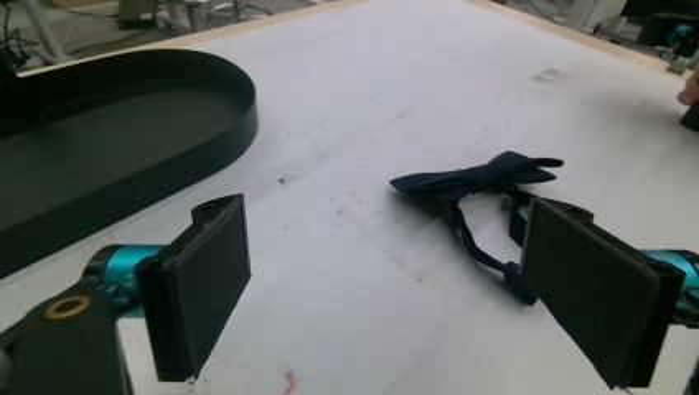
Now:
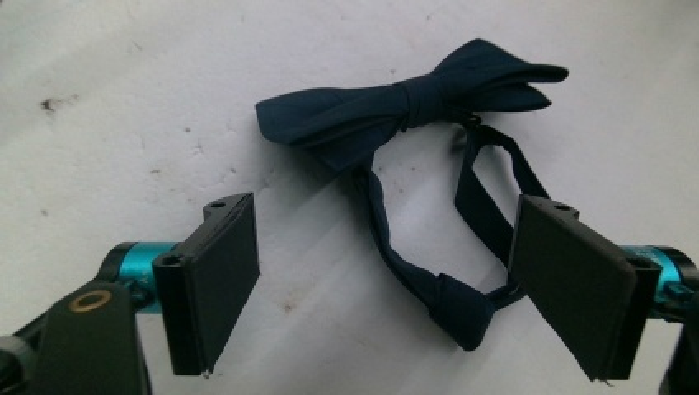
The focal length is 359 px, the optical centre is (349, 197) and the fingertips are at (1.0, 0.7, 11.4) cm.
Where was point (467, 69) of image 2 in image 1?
[505, 162]
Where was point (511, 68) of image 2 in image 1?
[529, 160]
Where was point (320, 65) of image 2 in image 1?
[418, 165]
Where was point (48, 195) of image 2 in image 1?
[287, 220]
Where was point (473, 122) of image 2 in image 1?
[513, 189]
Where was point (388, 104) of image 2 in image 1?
[465, 174]
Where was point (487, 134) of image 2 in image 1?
[523, 196]
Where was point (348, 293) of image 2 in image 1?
[453, 275]
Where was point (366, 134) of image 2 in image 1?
[455, 188]
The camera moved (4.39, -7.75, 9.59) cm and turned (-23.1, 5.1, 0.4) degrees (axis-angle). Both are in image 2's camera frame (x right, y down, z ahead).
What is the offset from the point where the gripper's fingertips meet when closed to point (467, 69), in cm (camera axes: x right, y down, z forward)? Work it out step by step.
Same point in image 1: (505, 162)
Lens distortion: small
With the camera's turn undone = (505, 162) rotated by (23.1, -5.1, -0.4) degrees = (485, 4)
Shift in y = 4 − 69 = -65 px
Pixels from centre = 4 − 197 = -193 px
Depth = (focal length × move down − pixels from centre × move ahead) ÷ shift = (359 × (-7.75) − (-193) × 9.59) ÷ (-65) = (-2782.25 − (-1850.87)) ÷ (-65) = -931.38 ÷ (-65) = 14.3 cm
Right of the camera = (x − centre x) × depth ÷ focal length = (467 − 349) × 14.3 ÷ 359 = 4.7 cm
Down from the camera = (y − centre y) × depth ÷ focal length = (69 − 197) × 14.3 ÷ 359 = -5.1 cm
From the fingertips = (right, down, depth) − fingertips = (4.7, -5.1, 14.3) − (1.0, 0.7, 11.4) = (3.7, -5.8, 2.9) cm
Would the fingertips close on that exact spot? no
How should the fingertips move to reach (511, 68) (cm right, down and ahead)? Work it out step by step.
Same point in image 1: (529, 160)
Lens distortion: small
With the camera's turn undone = (529, 160) rotated by (23.1, -5.1, -0.4) degrees = (510, 2)
Shift in y = 2 − 68 = -66 px
Pixels from centre = 2 − 197 = -195 px
Depth = (focal length × move down − pixels from centre × move ahead) ÷ shift = (359 × (-7.75) − (-195) × 9.59) ÷ (-66) = (-2782.25 − (-1870.05)) ÷ (-66) = -912.2 ÷ (-66) = 13.8 cm
Right of the camera = (x − centre x) × depth ÷ focal length = (511 − 349) × 13.8 ÷ 359 = 6.2 cm
Down from the camera = (y − centre y) × depth ÷ focal length = (68 − 197) × 13.8 ÷ 359 = -5.0 cm
From the fingertips = (right, down, depth) − fingertips = (6.2, -5.0, 13.8) − (1.0, 0.7, 11.4) = (5.2, -5.7, 2.4) cm
Would the fingertips close on that exact spot? no
